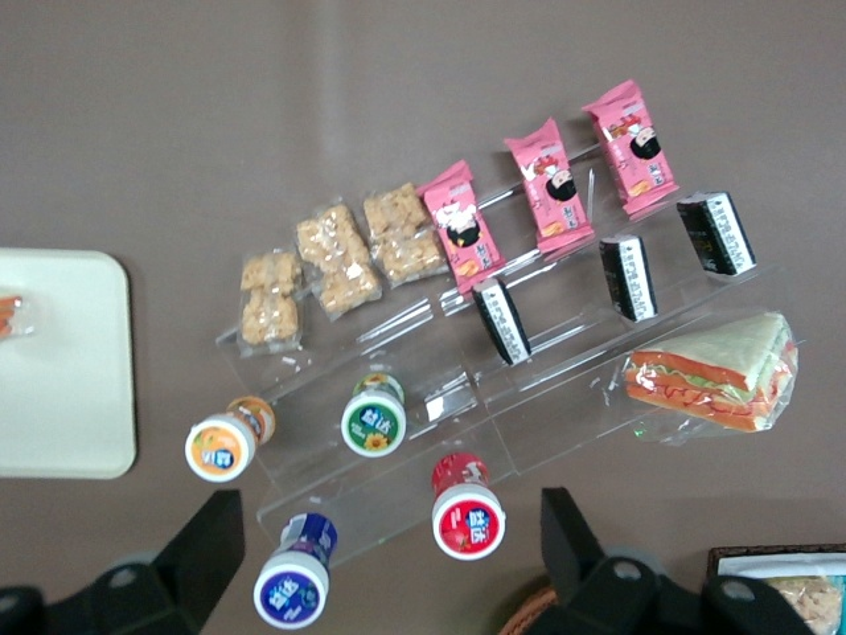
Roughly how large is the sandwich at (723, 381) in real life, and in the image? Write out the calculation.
True size ≈ 12.0 cm
Opposite edges: (647, 402), (795, 362)
Size in the image = sqrt((795 - 647)^2 + (402 - 362)^2) = 153 px
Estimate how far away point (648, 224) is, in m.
0.57
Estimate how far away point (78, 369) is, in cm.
58.9
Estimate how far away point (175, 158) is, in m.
0.56
